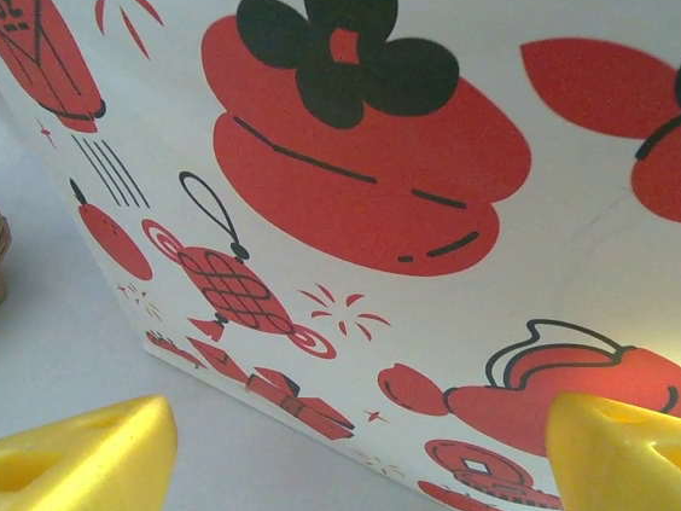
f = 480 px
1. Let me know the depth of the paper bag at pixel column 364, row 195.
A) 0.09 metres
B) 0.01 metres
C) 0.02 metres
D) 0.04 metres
A)
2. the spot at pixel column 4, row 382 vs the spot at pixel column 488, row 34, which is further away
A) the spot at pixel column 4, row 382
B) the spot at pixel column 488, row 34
A)
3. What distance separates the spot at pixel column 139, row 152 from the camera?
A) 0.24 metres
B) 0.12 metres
B)
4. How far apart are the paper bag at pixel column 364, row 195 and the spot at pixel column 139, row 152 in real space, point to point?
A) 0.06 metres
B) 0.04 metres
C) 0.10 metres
A)
